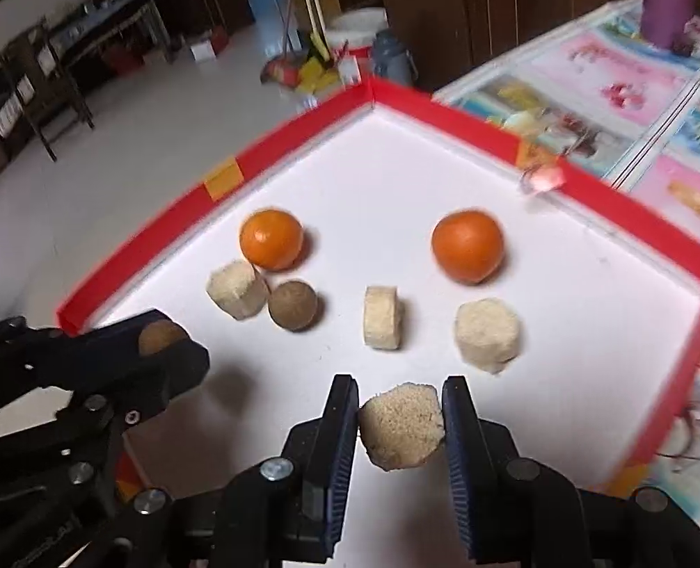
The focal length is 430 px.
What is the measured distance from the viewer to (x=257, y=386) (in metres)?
0.183

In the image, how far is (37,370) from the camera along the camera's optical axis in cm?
11.6

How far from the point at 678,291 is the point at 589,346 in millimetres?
61

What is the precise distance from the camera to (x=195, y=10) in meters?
2.935

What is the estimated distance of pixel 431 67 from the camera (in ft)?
4.816

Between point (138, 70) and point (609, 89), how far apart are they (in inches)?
151.07

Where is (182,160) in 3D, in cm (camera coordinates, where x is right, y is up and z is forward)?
(-77.8, 55.7, 180.4)

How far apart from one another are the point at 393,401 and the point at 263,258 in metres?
0.114

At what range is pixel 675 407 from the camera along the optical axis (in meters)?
0.116

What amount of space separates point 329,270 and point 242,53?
2.903 meters

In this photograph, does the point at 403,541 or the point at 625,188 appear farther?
the point at 625,188

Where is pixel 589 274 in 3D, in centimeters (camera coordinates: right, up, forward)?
(11.3, 0.4, 18.1)

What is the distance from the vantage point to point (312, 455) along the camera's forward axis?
0.083 meters

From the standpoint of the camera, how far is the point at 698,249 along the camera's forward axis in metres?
0.149

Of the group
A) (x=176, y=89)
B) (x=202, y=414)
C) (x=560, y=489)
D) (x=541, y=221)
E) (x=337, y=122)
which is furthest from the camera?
(x=176, y=89)

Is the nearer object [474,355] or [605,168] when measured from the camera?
[474,355]

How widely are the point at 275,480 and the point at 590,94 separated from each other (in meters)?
0.342

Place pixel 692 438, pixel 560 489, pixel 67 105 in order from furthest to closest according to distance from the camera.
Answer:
pixel 67 105 → pixel 692 438 → pixel 560 489

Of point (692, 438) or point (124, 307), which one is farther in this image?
point (124, 307)

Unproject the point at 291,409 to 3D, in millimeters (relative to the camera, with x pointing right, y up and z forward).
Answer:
(-25, -52, 174)

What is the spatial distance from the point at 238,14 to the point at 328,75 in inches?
69.75

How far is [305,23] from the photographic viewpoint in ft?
6.026

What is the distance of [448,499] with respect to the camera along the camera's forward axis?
0.140 m
